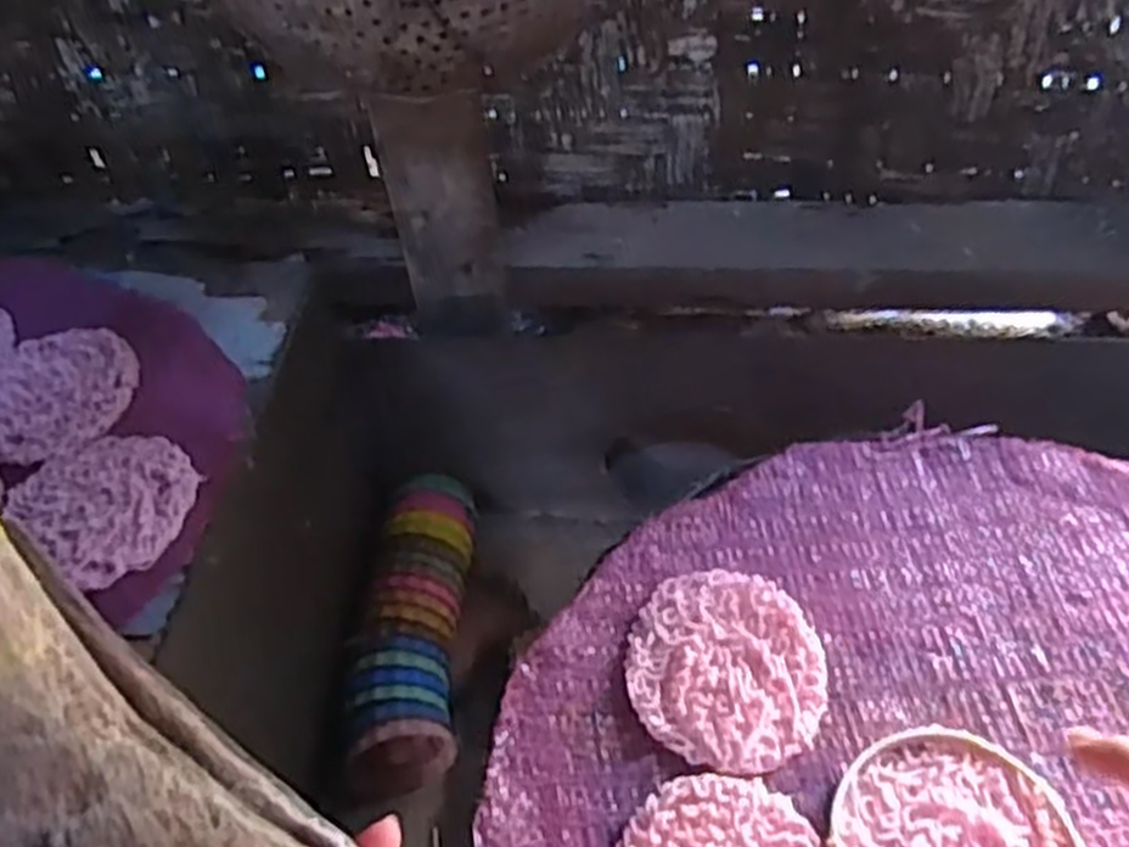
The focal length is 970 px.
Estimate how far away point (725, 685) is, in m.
0.39
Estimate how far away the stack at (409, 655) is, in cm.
61.4
